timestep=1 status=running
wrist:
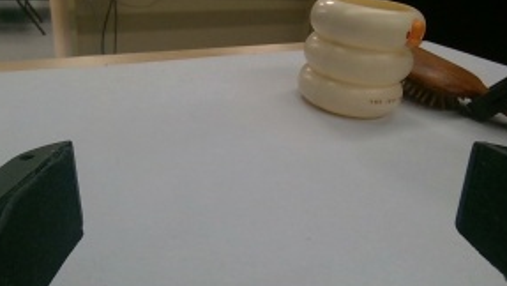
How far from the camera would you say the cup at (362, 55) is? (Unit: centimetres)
34.2
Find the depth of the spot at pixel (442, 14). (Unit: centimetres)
126.3
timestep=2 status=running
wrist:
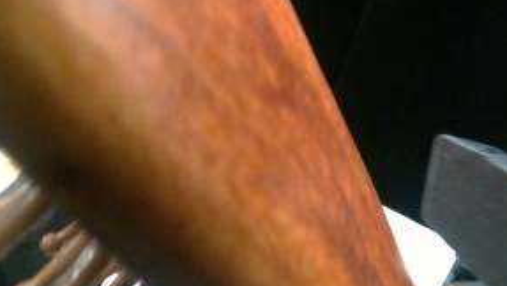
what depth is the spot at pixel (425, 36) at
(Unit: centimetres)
110.4
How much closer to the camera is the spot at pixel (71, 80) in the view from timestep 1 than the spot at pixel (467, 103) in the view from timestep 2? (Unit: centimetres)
77.1
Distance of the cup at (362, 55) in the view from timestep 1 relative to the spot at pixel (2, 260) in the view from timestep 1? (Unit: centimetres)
32.8
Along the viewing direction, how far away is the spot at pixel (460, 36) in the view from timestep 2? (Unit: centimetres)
108.4
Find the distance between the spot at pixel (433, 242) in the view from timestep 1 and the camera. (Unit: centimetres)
22.9
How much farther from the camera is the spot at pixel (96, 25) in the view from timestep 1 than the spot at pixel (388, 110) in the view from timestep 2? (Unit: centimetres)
27.6
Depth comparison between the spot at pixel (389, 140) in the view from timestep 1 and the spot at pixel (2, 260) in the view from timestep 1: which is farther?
spot at pixel (389, 140) in the view from timestep 1
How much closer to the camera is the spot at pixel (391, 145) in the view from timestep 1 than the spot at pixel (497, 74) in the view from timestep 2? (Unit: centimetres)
76.0
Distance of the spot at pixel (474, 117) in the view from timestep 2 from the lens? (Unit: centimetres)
115.0
